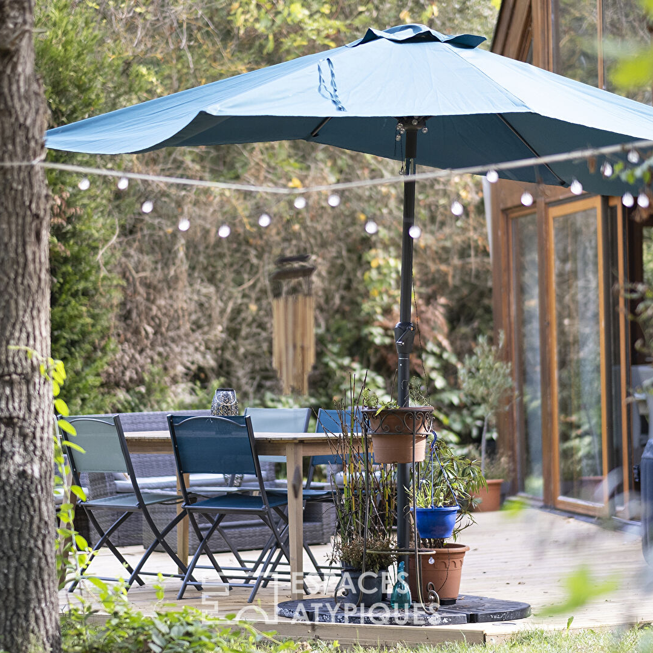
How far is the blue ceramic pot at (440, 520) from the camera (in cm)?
767.6
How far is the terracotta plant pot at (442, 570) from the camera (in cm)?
764.1
